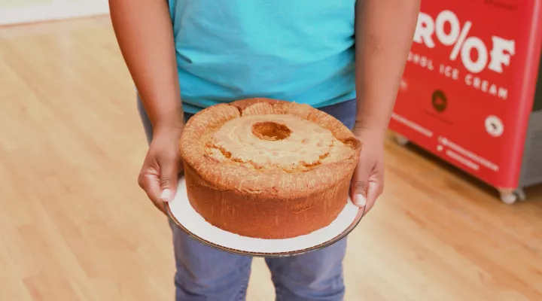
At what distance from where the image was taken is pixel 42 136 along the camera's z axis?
2400 millimetres

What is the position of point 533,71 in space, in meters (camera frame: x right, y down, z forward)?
(0.77, -0.23, 1.67)

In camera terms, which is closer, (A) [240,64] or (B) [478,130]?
(A) [240,64]

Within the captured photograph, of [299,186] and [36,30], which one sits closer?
[299,186]

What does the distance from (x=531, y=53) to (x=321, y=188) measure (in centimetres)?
120

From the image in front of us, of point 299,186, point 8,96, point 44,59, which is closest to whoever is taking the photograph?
point 299,186

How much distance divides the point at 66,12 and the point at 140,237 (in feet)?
9.33

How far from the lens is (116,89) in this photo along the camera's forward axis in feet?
9.60

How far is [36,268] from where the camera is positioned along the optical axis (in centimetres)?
164

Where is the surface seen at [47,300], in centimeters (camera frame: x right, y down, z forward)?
(-61, 41, 154)

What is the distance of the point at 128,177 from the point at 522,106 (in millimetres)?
1370

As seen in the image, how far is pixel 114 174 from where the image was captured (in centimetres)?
213

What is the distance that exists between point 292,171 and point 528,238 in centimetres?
135

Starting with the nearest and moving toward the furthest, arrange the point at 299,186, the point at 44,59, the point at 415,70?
1. the point at 299,186
2. the point at 415,70
3. the point at 44,59

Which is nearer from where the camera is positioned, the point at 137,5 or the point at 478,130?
the point at 137,5

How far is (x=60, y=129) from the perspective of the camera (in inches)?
97.3

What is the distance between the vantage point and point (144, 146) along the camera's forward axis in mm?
2348

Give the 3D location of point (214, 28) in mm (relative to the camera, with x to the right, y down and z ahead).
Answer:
(-80, -171, 797)

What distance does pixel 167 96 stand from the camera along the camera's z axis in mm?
827

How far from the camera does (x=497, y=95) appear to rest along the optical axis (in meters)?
1.78

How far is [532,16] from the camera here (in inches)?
62.6

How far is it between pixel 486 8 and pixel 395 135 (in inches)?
29.1

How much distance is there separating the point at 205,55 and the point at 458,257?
1195 mm
